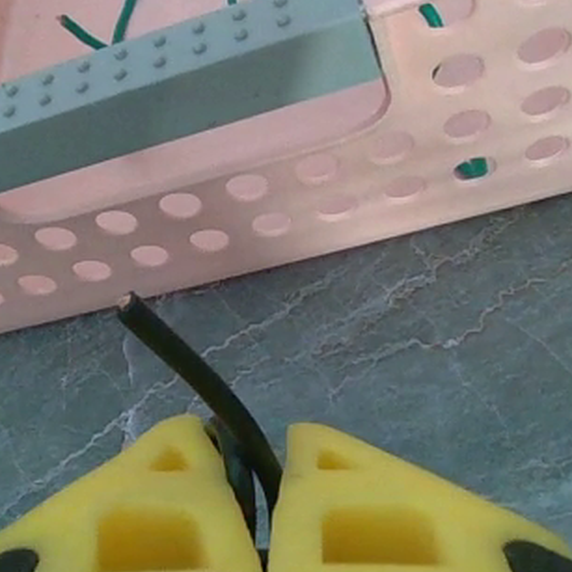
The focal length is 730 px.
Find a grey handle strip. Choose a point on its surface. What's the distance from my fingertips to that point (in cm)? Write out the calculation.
Where the fingertips would meet: pixel (265, 461), depth ≈ 9.3 cm
Grey handle strip: pixel (127, 101), depth ≈ 10.7 cm
Forward = object depth − fingertip depth = 10.7 − 9.3 = 1.4 cm
Right of the fingertips ≈ -2.0 cm
Down from the fingertips ≈ -4.8 cm
Total distance = √(forward² + right² + down²) = √(1.4² + (-2.0)² + (-4.8)²) = 5.4 cm
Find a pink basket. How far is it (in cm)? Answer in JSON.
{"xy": [554, 81], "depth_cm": 12.8}
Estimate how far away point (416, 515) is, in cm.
7.0
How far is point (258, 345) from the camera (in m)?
0.170
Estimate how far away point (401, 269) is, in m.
0.169
